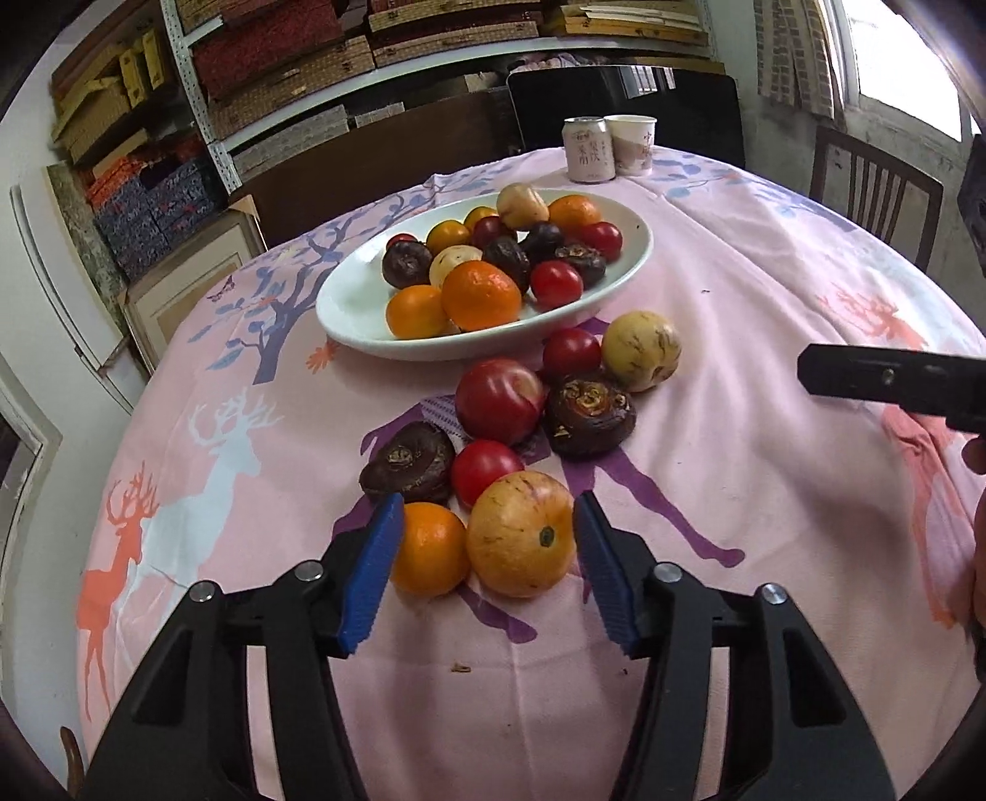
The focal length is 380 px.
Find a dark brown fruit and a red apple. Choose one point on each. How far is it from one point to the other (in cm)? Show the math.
Dark brown fruit: pixel (412, 466), depth ≈ 15.9 cm
Red apple: pixel (501, 396), depth ≈ 15.9 cm
Difference in the image plane ≈ 4.8 cm
Depth difference = 15.9 - 15.9 = 0.0 cm
Straight-line distance = sqrt(difference in the image plane^2 + depth difference^2) = sqrt(4.8^2 + 0.0^2) = 4.8 cm
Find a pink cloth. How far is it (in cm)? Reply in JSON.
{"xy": [744, 479], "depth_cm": 13.6}
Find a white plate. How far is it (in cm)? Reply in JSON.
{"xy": [354, 296], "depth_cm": 28.8}
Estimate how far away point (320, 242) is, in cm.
48.3
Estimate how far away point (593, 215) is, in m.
0.25
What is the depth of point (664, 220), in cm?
31.0
